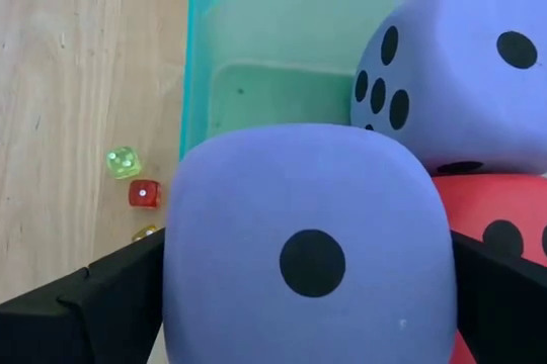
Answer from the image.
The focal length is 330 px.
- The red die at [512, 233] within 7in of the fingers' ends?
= Yes
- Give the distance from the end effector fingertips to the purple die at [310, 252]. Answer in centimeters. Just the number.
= 3.2
